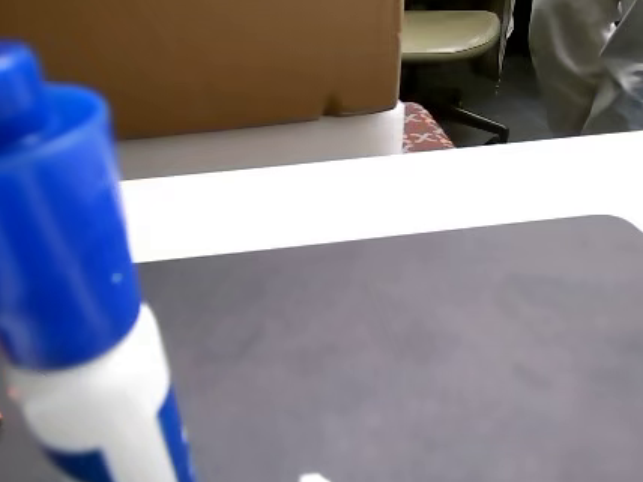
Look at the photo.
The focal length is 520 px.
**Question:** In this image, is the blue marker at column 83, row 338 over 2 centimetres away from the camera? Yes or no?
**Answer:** Yes

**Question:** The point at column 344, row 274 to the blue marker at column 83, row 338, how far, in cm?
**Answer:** 16.5 centimetres

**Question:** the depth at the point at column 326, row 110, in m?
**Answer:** 0.396 metres

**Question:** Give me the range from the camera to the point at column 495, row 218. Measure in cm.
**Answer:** 24.1 centimetres

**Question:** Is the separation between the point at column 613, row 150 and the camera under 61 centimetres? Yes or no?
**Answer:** Yes

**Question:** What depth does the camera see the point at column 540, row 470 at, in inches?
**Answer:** 5.6 inches

